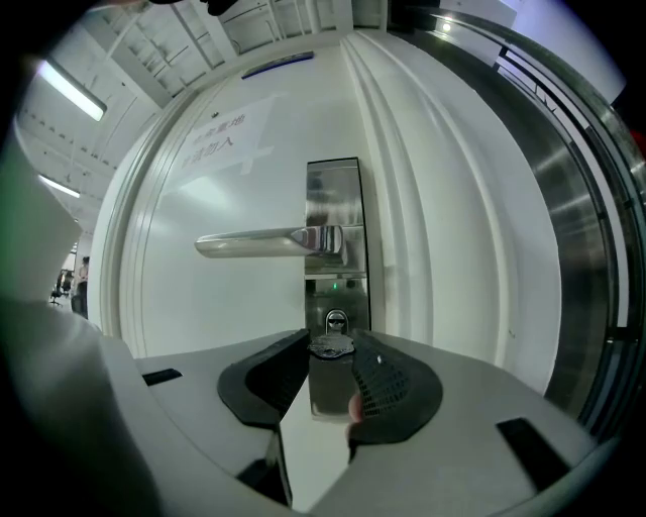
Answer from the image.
<question>Given the lock cylinder @ (x=334, y=321) and the lever handle @ (x=263, y=242), return the one closer to the camera.</question>
<answer>lever handle</answer>
<question>When you look at this picture and think about how far things are from the camera, which would you say is nearer, the point at (x=332, y=206) or the point at (x=401, y=242)?</question>
<answer>point at (x=401, y=242)</answer>
<question>How far back from the lens is the point at (x=401, y=212) (millimeters)? Number only.</question>
<answer>127</answer>
<question>I want the one farther from the camera, the point at (x=464, y=273) or the point at (x=351, y=121).</question>
<answer>point at (x=351, y=121)</answer>
<question>Let me know the depth of the point at (x=243, y=252). (in millimeters) Number only.</question>
<answer>119</answer>
<question>Report the depth value at the point at (x=431, y=242). (in millimeters) Number only.</question>
<answer>112</answer>
<question>what is distance between the lock cylinder @ (x=334, y=321) and the lever handle @ (x=263, y=242)
(in millimeters) Number only.</question>
<answer>95</answer>
